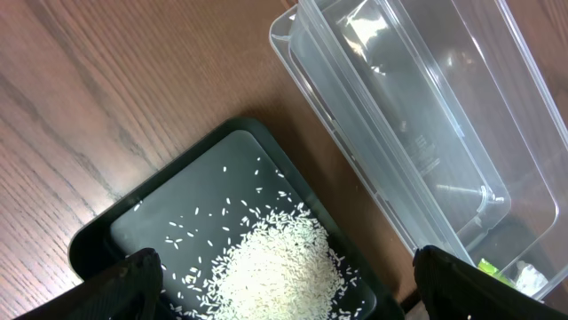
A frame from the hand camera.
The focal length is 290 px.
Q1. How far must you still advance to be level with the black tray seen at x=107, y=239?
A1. 13.0 cm.

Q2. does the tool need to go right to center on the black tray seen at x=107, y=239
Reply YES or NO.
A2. NO.

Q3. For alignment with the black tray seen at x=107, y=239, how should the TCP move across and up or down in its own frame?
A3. Left: 16.1 cm and down: 10.6 cm.

